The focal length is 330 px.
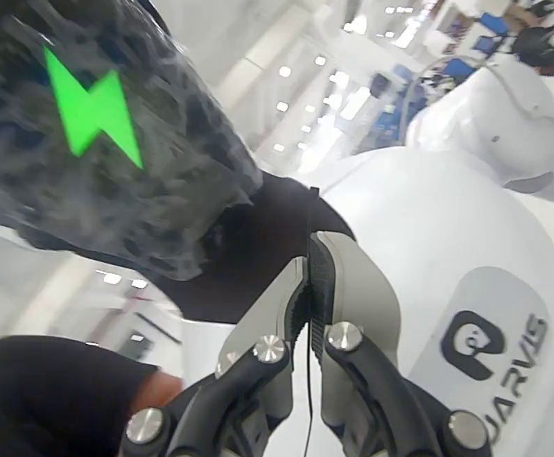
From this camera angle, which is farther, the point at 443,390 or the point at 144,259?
the point at 144,259

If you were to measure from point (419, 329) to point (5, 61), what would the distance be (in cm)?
22.8

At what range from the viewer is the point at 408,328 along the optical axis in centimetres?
17.0

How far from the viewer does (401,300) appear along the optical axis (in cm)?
17.7

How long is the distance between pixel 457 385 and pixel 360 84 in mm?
5243

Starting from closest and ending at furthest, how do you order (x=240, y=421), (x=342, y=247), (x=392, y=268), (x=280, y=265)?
(x=240, y=421) → (x=342, y=247) → (x=392, y=268) → (x=280, y=265)

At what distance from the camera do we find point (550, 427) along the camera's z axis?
0.555ft

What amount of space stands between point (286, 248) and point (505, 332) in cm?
13.5

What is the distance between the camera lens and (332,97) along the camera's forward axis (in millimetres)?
4862

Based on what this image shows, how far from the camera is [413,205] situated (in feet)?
0.722

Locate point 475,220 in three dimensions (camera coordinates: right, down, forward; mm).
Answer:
(126, -6, 204)

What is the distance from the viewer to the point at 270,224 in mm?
234

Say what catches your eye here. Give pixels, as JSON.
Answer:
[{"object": "thin black zip tie", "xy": [309, 388]}]

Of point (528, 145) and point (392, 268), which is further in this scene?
point (528, 145)

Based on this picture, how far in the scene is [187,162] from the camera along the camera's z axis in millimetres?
192

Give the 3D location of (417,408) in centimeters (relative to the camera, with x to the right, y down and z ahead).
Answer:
(3.0, 3.8, 6.5)

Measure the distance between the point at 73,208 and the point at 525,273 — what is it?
0.251 meters

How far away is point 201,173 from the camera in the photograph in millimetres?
199
